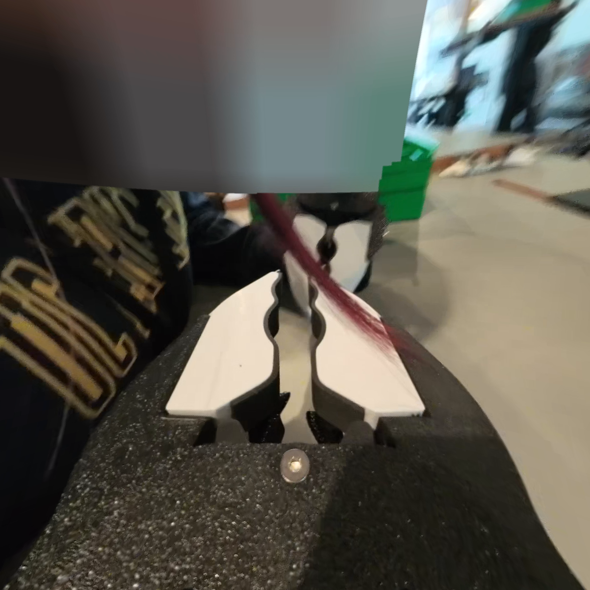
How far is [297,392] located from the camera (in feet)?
0.631

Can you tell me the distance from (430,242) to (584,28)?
18.901 feet

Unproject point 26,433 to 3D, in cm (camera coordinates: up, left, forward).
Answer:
(-6.4, 12.4, 11.5)

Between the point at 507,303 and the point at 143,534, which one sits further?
the point at 507,303

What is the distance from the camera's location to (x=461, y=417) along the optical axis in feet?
0.199

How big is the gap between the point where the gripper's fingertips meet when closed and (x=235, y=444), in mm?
101

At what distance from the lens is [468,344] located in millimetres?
199

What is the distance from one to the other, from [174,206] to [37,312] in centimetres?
14.3

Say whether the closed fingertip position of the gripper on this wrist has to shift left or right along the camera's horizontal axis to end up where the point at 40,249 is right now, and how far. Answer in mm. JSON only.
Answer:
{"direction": "left", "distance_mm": 143}

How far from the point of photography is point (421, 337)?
0.697 feet

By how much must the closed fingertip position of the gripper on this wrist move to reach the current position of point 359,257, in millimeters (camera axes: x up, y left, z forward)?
(17, -47, 40)

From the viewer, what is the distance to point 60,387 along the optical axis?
0.420 feet

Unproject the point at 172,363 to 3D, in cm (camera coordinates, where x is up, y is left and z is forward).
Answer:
(-2.1, 3.7, 7.5)

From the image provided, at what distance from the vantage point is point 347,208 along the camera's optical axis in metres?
0.210

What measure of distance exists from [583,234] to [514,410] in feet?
0.920

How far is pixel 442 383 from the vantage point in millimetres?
69

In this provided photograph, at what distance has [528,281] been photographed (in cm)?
24.3

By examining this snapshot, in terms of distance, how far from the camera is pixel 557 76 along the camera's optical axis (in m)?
3.676

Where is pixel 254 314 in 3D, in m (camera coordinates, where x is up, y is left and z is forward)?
(-0.007, 0.015, 0.094)

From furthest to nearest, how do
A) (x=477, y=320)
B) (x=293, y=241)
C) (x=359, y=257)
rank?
(x=477, y=320)
(x=359, y=257)
(x=293, y=241)

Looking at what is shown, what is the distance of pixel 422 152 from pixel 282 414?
0.432m

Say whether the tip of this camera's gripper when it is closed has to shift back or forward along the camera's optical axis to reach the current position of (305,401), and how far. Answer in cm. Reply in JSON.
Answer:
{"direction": "forward", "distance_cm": 4.2}

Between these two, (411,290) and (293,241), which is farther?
(411,290)

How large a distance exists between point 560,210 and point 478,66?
4.961m

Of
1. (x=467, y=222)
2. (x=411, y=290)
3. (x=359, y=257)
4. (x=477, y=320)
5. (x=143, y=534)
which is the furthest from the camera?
(x=467, y=222)

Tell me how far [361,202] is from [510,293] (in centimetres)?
16.8

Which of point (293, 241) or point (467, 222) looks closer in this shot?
point (293, 241)
